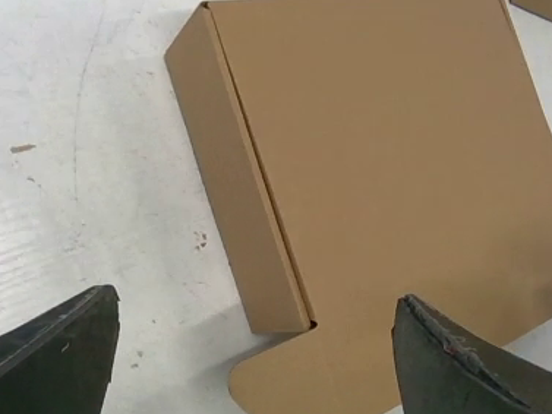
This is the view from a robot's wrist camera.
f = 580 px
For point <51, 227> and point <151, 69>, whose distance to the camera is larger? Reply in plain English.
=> I think point <151, 69>.
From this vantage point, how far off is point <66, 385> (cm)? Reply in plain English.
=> The camera is 11.2cm from point <66, 385>.
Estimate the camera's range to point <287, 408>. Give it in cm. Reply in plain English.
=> Roughly 28.5cm from the viewpoint.
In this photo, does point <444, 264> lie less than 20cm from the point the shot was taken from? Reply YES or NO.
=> NO
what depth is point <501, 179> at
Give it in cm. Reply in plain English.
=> It's about 39.3cm away.
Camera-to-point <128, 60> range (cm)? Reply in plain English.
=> That's 34.8cm.
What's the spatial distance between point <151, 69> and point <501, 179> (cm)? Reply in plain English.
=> My estimate is 24.1cm.
